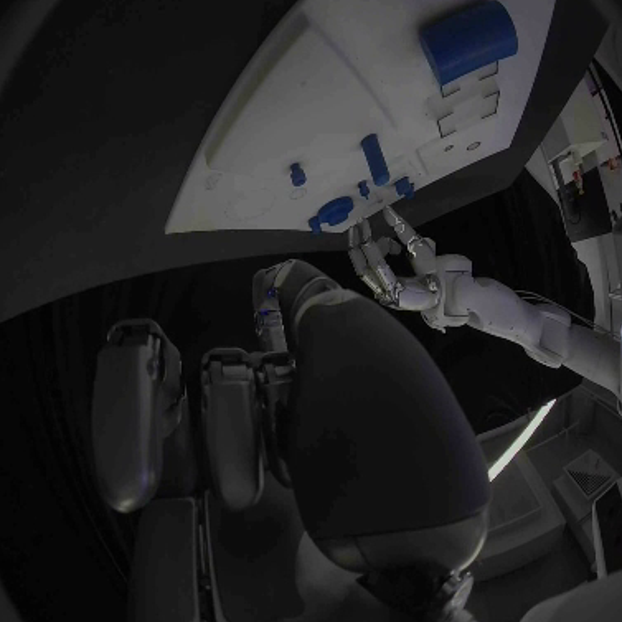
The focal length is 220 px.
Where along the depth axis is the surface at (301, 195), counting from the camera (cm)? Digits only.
27.3

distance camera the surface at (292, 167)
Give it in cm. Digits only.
18.4

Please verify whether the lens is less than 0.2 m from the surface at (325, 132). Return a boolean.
true

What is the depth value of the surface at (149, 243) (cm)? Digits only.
21.9

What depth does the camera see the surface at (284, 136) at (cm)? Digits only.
14.6

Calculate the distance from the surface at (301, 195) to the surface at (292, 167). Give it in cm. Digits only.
9.0

